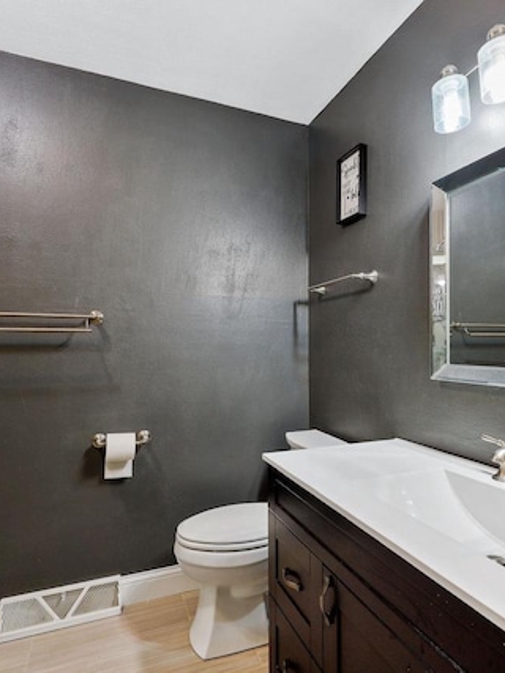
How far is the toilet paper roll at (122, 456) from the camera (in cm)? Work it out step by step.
Opposite edges: (122, 432), (118, 479)
Real size: about 20.5 cm
Size in the image = sqrt((122 - 118)^2 + (479 - 432)^2) = 47 px
Focal length: about 430 px
Depth = focal length * real size / size in the image = 430 * 20.5 / 47 = 187.6 cm
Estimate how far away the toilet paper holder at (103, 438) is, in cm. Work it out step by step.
Opposite edges: (91, 441), (150, 437)
Real size: about 26.3 cm
Size in the image = sqrt((150 - 91)^2 + (441 - 437)^2) = 59 px
Depth = focal length * real size / size in the image = 430 * 26.3 / 59 = 191.7 cm
